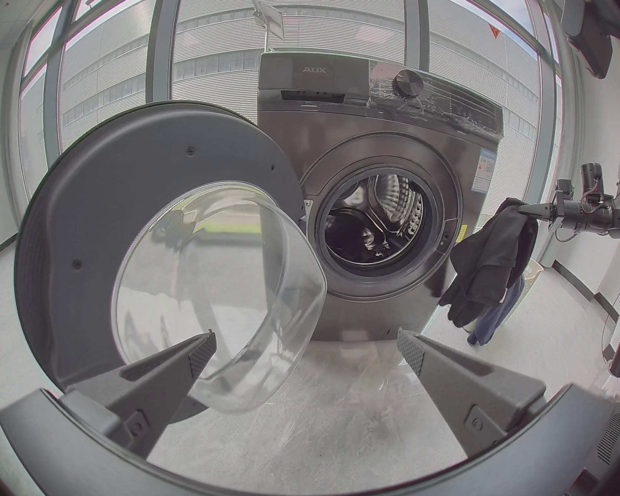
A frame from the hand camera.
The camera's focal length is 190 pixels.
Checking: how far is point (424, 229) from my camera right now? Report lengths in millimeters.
It's roughly 489 millimeters from the lens.
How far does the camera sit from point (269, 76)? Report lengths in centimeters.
It's about 27.5 centimeters away.
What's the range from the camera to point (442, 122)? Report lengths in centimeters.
Roughly 31.4 centimeters from the viewpoint.
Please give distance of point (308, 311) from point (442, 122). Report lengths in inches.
Close to 18.4 inches.
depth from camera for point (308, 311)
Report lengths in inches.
Maybe 12.7 inches.
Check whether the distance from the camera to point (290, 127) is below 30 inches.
Yep
